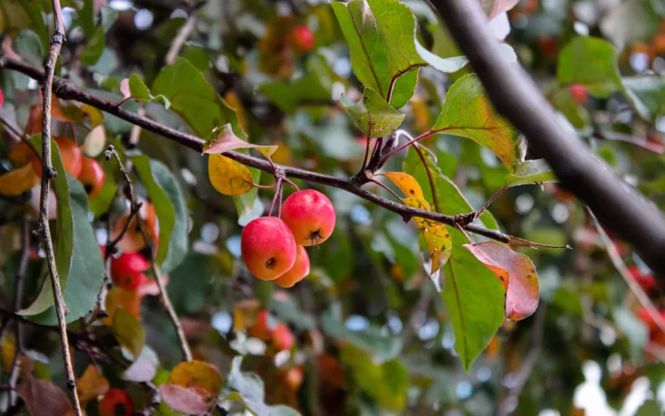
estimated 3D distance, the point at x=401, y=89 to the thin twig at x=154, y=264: 134 millimetres.
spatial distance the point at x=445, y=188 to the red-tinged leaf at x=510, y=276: 66 millimetres.
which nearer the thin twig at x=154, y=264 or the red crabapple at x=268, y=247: The red crabapple.
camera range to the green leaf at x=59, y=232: 343 millimetres.
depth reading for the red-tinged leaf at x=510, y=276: 308 millimetres.
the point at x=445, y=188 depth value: 364 millimetres.
